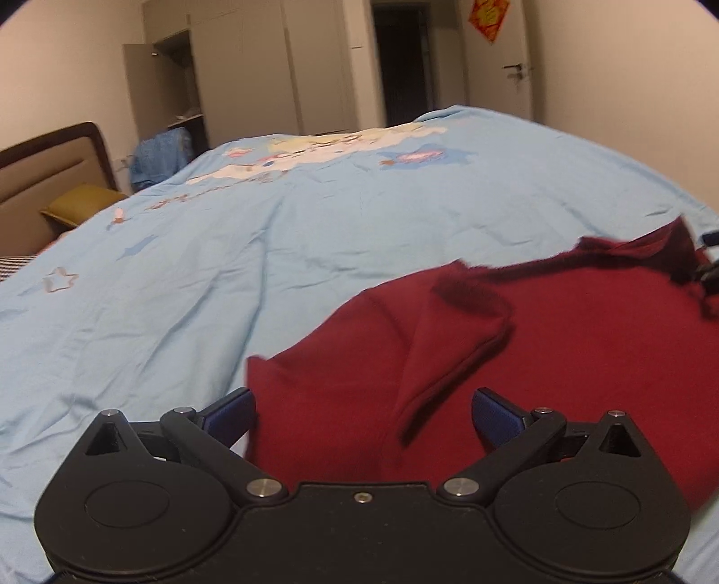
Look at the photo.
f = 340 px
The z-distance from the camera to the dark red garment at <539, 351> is 20 cm.
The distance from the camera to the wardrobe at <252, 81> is 215 cm.
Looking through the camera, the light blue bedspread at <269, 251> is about 39 cm away.
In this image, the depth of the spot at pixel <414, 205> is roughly 47 cm.
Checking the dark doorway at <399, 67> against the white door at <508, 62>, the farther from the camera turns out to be the dark doorway.
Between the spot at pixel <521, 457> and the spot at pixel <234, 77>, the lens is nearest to the spot at pixel <521, 457>.
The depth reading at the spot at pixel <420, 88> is 356 cm.
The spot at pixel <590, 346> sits 19 cm from the camera.
